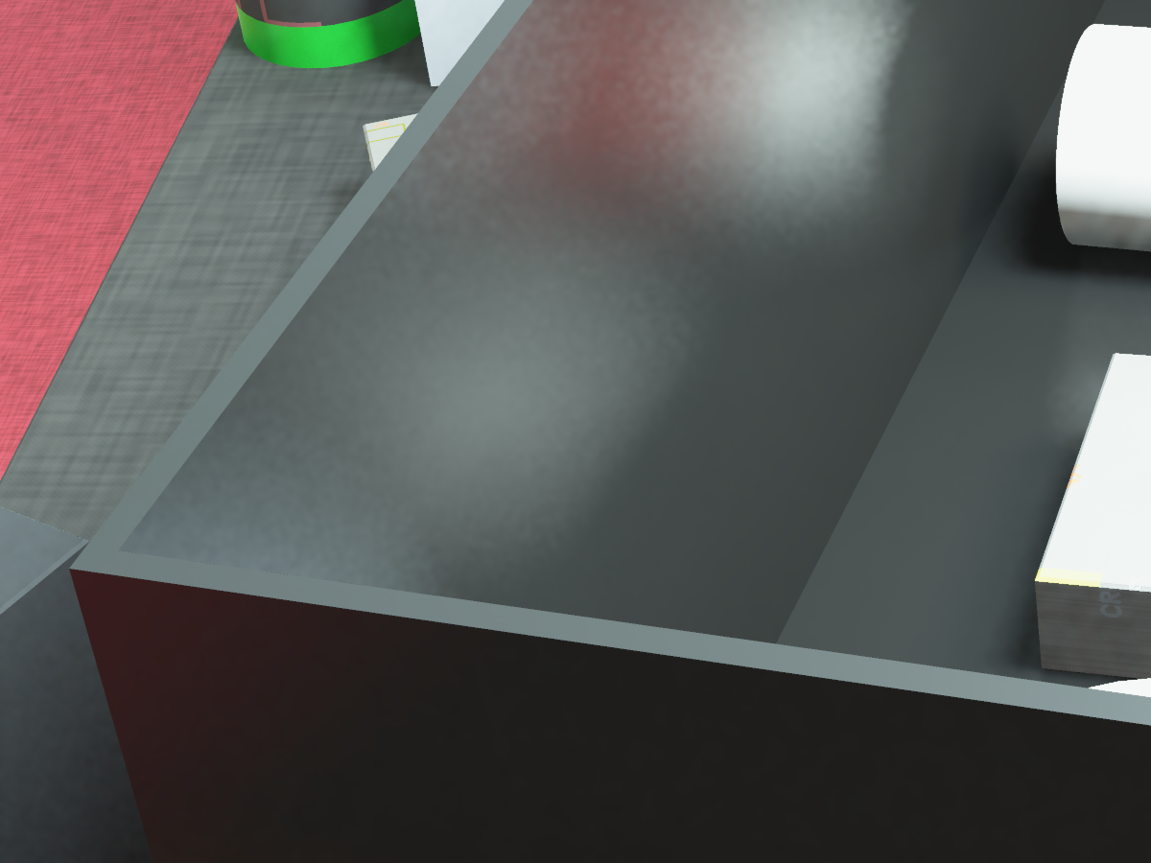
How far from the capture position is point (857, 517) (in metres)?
0.863

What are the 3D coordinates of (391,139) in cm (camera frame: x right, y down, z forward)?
(-5.3, -8.5, 99.8)

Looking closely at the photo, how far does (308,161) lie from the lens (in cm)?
104.8

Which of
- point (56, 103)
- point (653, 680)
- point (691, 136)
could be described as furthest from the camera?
point (56, 103)

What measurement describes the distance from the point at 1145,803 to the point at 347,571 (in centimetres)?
17.9

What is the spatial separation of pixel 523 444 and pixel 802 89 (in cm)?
16.6

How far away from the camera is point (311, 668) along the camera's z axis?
0.518m

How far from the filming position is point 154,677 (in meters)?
0.532

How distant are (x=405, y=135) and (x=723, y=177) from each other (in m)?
0.155

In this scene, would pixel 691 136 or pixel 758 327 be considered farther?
pixel 758 327

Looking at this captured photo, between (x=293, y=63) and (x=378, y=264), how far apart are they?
506mm

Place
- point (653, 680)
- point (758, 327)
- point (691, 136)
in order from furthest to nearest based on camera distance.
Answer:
point (758, 327), point (691, 136), point (653, 680)

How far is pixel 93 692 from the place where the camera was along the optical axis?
75.4 centimetres

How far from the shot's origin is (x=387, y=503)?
0.615 metres

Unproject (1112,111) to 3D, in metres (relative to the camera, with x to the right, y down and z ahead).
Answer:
(0.141, -0.084, 0.903)

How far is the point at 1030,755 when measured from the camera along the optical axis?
473 mm

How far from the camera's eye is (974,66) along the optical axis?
3.049 ft

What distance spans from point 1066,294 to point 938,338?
0.038m

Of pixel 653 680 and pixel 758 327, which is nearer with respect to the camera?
pixel 653 680

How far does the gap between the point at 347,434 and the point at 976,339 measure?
35.4cm

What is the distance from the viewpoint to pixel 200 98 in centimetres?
108.9

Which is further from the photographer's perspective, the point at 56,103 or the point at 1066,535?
the point at 56,103

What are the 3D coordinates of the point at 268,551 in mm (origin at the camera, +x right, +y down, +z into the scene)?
(-51, 20, 573)
